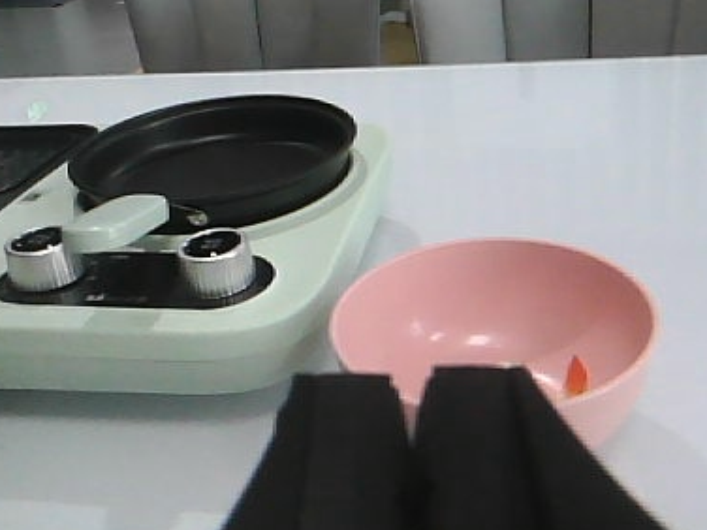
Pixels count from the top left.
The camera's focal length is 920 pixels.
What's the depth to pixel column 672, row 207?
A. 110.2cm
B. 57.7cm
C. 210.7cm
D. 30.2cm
B
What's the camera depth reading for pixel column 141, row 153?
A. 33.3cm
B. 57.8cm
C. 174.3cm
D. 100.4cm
B
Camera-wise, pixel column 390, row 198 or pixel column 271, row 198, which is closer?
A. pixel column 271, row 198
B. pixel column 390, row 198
A
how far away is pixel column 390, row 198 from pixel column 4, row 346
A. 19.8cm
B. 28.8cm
B
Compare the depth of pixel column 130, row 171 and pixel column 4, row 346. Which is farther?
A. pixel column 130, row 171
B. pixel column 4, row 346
A
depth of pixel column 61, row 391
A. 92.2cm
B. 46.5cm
B
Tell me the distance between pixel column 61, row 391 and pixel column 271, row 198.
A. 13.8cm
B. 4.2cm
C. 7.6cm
A
